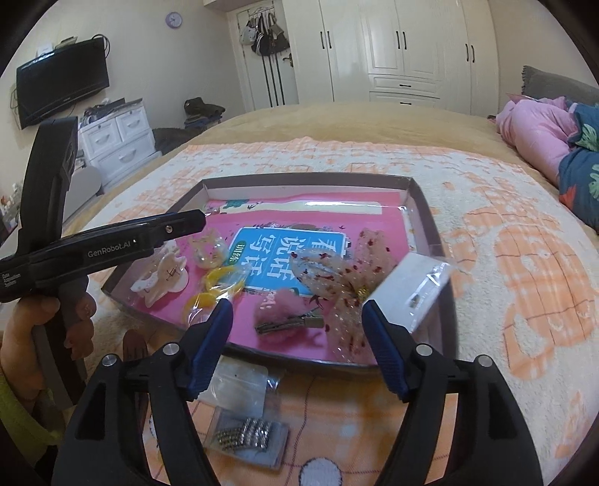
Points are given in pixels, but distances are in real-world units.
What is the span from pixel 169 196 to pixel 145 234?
0.342 meters

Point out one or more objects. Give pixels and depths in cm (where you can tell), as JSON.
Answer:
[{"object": "pink fuzzy hair clip", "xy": [285, 318], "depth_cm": 14.4}, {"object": "earring card", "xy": [412, 283], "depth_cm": 13.8}, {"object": "hair bow", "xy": [349, 272], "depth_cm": 16.3}, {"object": "clear bag", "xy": [240, 384]}, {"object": "towel", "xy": [505, 262]}, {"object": "box", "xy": [422, 198], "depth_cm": 21.5}]

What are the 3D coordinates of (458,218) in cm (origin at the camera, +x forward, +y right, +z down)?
(23.0, 19.8, -3.3)

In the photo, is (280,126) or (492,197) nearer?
(492,197)

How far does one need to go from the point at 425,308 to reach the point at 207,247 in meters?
0.187

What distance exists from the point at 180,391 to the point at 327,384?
4.10 inches

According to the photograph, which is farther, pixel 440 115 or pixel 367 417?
pixel 440 115

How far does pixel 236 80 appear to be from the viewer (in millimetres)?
2596

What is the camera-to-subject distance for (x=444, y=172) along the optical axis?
332 mm

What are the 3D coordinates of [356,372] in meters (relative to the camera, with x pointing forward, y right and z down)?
(0.107, 0.032, 0.068)

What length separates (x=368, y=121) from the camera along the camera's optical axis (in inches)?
28.20

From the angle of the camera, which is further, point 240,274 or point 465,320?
point 240,274

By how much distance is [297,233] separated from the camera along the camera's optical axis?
0.813ft

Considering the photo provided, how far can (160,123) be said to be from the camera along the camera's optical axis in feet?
5.436

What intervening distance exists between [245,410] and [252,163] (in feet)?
1.414

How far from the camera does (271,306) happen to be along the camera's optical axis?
0.147m

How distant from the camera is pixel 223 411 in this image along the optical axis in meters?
0.110

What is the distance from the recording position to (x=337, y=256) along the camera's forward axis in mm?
171
